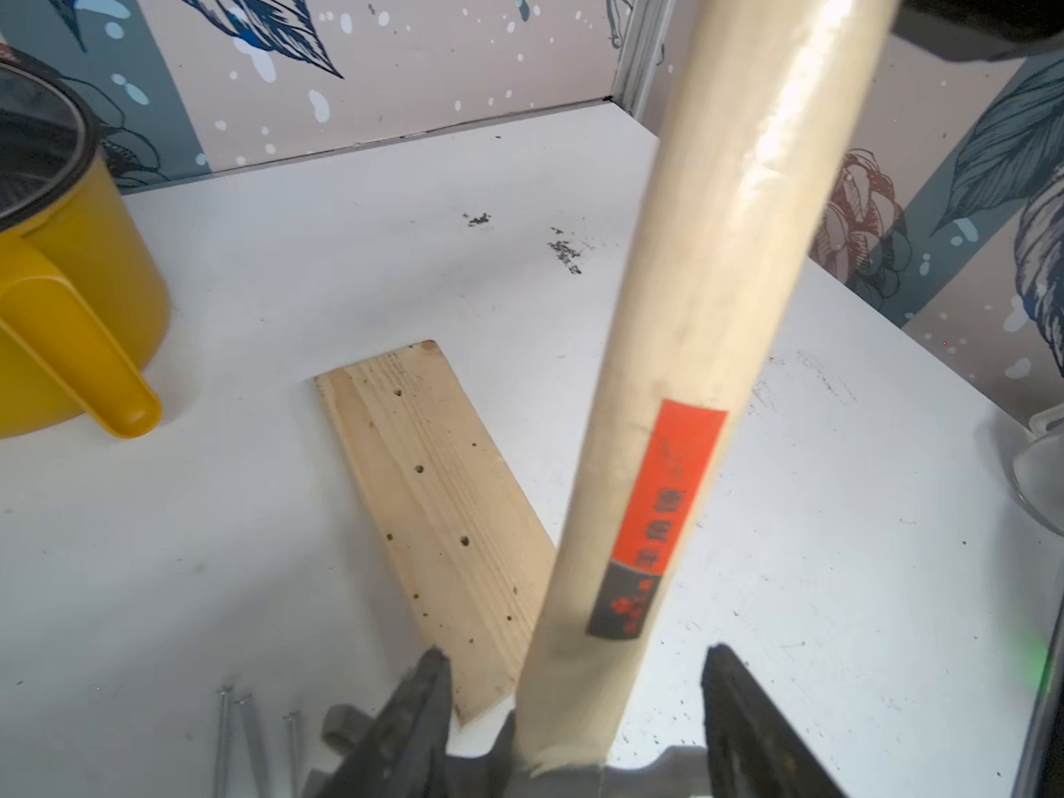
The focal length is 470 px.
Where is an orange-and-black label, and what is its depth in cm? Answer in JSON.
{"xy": [687, 428], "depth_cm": 9.5}
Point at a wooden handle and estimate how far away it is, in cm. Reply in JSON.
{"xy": [766, 105], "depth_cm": 7.5}
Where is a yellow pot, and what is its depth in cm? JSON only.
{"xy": [36, 285], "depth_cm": 19.9}
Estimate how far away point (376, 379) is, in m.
0.297
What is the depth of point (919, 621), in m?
0.336
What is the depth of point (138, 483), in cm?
26.9
